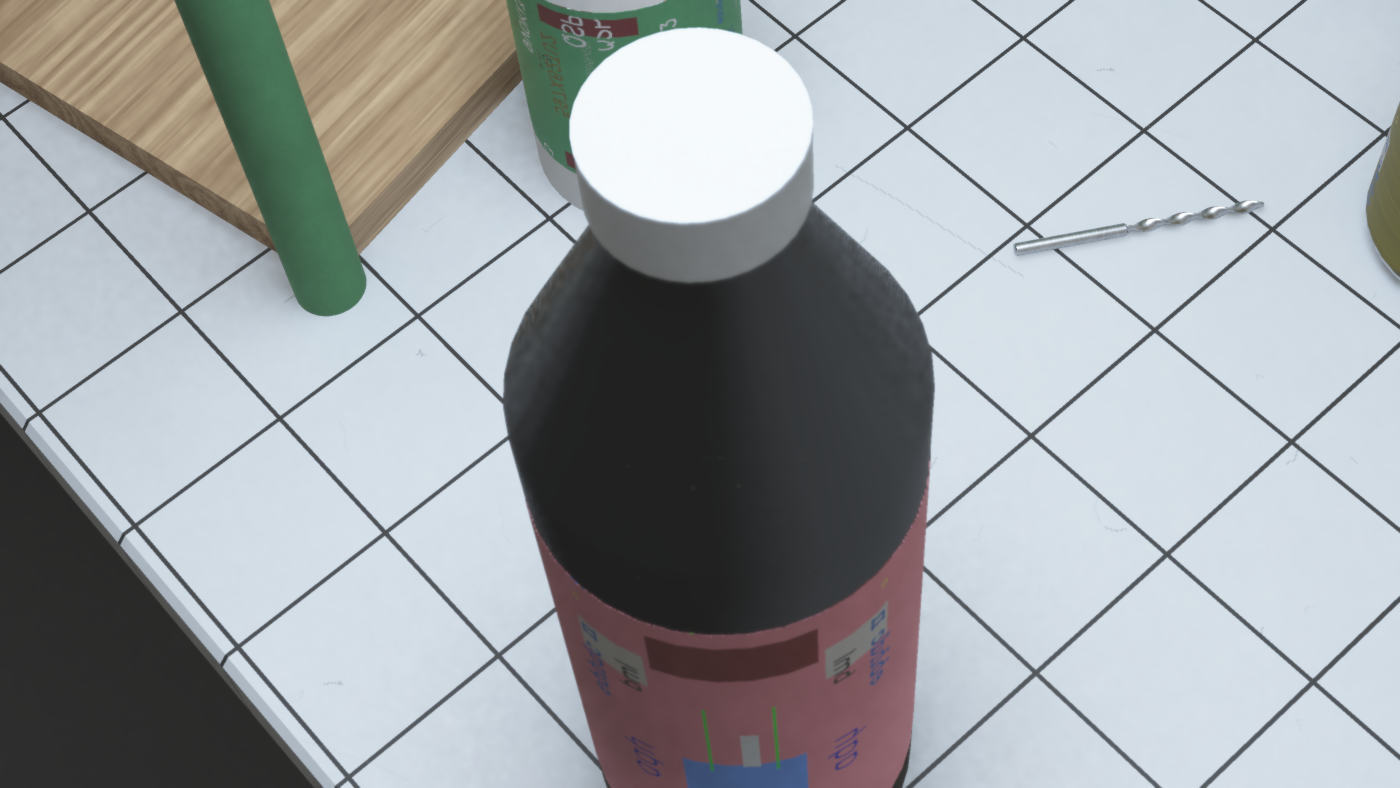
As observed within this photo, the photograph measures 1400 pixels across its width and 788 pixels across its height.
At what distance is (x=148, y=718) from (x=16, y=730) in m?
0.074

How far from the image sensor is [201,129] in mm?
514

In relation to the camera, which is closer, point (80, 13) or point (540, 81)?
point (540, 81)

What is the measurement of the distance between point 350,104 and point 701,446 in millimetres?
254

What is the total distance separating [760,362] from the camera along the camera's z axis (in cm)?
28.2

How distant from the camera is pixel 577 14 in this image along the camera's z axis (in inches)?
17.47

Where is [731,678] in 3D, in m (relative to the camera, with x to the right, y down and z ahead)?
(0.005, 0.044, 0.333)

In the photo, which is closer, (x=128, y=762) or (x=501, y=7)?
(x=501, y=7)

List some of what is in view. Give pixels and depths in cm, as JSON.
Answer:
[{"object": "bottle", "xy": [724, 438], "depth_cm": 28.8}]

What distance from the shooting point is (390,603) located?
0.461 metres

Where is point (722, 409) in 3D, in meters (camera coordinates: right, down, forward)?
(0.003, 0.002, 0.285)

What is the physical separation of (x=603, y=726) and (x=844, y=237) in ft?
0.397

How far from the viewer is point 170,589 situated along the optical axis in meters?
0.465

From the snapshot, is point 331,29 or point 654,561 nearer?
point 654,561

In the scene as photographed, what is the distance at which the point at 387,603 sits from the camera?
46.1 centimetres

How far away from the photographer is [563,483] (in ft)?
0.996

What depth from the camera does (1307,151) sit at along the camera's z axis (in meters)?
0.506

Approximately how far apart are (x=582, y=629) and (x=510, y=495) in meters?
0.132
